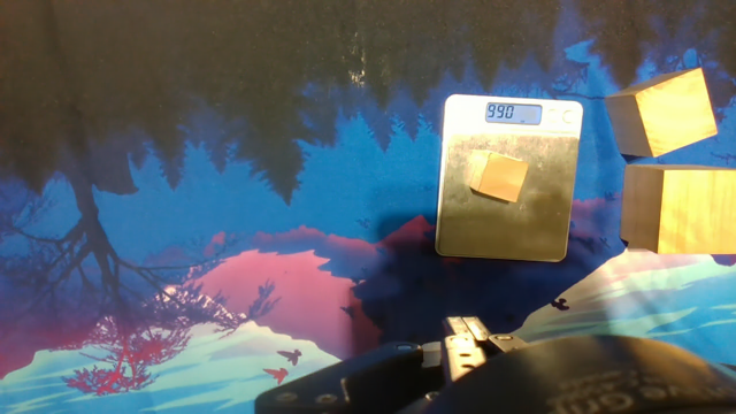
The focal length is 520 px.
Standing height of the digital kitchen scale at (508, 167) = 4.7 centimetres
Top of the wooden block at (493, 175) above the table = 4.8 centimetres
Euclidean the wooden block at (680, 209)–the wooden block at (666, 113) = 6.8 centimetres
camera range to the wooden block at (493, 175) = 37.1 centimetres
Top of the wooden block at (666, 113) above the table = 5.0 centimetres
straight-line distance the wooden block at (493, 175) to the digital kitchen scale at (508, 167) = 1.2 centimetres
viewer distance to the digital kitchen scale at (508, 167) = 37.0 centimetres
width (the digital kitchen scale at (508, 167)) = 10.5 centimetres
